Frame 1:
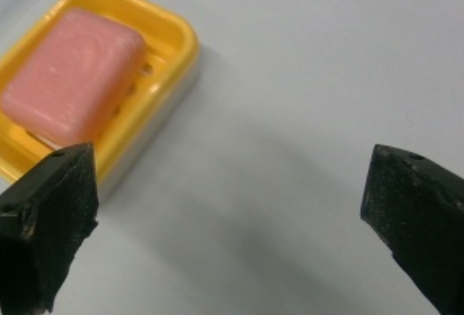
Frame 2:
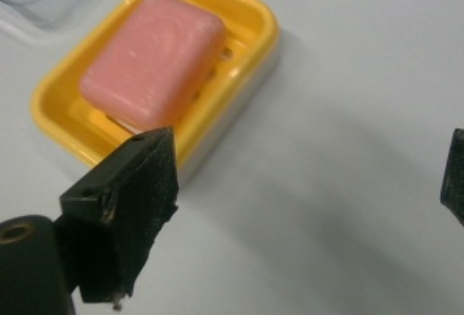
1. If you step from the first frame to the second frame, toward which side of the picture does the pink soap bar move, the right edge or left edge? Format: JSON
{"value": "right edge"}
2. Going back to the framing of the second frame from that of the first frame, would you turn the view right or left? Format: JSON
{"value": "left"}
